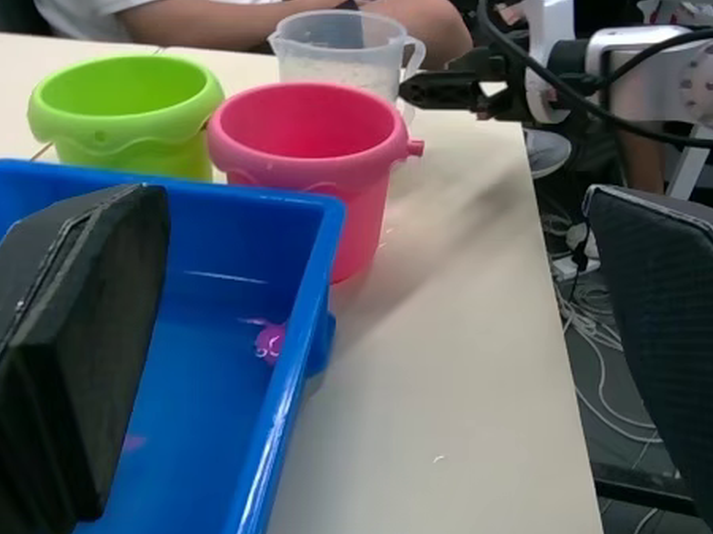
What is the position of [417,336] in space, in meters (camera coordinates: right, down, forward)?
(0.033, 0.038, 0.344)

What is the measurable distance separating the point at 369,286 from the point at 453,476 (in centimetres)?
13.2

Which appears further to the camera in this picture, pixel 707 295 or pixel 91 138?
pixel 91 138

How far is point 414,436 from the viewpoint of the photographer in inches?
11.40

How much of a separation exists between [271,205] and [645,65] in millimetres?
227

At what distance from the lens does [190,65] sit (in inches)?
15.40

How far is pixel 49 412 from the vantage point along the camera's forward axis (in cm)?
6.0

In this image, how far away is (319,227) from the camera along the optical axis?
297 millimetres

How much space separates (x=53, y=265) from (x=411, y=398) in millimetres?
260

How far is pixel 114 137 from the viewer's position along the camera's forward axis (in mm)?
328

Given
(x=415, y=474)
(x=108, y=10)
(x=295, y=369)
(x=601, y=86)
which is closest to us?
(x=295, y=369)

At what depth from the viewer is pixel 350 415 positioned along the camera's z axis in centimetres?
29.5

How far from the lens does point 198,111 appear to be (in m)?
0.350

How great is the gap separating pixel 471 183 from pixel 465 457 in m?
0.222

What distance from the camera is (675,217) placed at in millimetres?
77

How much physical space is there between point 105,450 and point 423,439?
9.19 inches

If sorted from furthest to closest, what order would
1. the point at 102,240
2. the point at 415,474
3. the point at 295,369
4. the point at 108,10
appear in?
the point at 108,10, the point at 415,474, the point at 295,369, the point at 102,240

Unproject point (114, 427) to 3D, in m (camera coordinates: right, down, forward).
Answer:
(-0.029, 0.019, 0.073)

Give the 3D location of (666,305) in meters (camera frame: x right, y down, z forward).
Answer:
(0.039, 0.005, 0.079)

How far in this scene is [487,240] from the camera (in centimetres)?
40.2

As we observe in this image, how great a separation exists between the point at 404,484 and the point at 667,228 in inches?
8.42

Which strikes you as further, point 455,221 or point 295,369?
point 455,221

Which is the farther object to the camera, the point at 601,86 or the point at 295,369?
the point at 601,86
